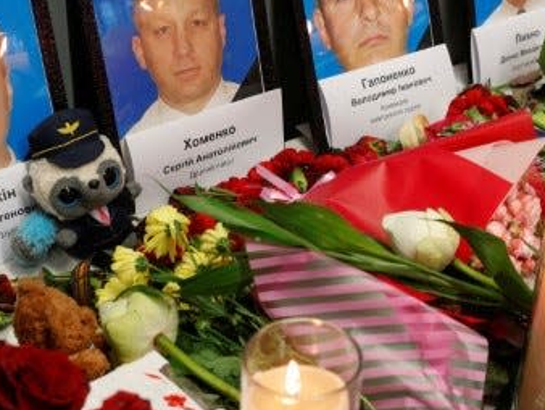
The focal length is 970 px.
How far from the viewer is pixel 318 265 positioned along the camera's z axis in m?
0.90

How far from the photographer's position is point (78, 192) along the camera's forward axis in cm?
105

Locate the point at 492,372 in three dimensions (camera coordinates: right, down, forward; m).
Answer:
(0.22, 0.17, 0.96)

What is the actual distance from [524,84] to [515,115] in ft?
1.49

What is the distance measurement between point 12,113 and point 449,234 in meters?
0.49

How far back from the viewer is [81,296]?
998 millimetres

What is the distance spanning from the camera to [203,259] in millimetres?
1019

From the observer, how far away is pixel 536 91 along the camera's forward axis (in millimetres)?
1454

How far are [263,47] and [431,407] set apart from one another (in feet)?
1.84

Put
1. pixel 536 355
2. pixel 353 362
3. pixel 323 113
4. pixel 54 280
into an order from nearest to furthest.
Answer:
pixel 353 362, pixel 536 355, pixel 54 280, pixel 323 113

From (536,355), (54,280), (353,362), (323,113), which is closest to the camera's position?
(353,362)

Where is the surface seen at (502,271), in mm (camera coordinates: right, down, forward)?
(216, 63, 897)

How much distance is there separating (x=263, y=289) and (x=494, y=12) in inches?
30.0

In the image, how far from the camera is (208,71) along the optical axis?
1204mm

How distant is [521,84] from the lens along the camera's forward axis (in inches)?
58.5

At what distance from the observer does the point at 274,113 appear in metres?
1.26

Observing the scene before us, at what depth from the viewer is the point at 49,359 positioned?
23.9 inches

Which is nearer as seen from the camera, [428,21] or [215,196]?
[215,196]

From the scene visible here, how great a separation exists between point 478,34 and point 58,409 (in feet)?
3.35

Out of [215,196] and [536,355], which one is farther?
[215,196]

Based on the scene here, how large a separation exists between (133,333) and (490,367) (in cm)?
36

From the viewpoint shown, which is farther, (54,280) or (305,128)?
(305,128)

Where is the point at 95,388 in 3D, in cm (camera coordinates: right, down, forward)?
(-14, 15, 82)
